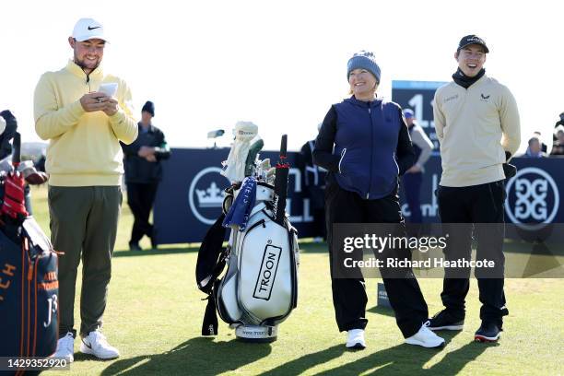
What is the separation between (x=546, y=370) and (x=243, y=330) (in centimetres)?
195

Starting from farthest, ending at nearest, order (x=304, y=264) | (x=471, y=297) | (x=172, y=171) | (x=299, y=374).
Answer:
(x=172, y=171) > (x=304, y=264) > (x=471, y=297) > (x=299, y=374)

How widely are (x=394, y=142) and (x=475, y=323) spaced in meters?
1.79

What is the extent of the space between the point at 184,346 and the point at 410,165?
192 centimetres

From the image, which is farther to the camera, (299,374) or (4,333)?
(299,374)

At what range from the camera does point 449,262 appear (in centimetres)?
609

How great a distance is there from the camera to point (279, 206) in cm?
554

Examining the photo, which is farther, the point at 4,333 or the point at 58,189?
the point at 58,189

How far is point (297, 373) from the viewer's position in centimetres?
477

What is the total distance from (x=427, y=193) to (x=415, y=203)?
1795 mm

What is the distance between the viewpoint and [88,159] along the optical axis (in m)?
5.04

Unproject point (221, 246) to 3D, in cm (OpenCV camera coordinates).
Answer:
(-44, 42, 598)

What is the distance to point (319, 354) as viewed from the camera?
5270 mm

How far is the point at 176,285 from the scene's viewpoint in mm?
8484

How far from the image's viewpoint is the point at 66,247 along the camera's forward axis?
5051mm

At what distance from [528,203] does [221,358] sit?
9.73 meters

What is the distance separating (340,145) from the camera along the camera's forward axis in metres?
5.37

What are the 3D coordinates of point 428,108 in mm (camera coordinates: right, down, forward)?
(2474, -1350, 14031)

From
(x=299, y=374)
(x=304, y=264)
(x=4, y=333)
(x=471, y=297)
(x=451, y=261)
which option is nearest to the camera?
(x=4, y=333)

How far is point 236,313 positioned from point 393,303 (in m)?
1.04

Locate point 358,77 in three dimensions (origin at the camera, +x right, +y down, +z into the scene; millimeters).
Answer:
(490, -710, 5340)

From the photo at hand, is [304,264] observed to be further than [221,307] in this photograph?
Yes

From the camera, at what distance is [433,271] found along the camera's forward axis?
9.27 m
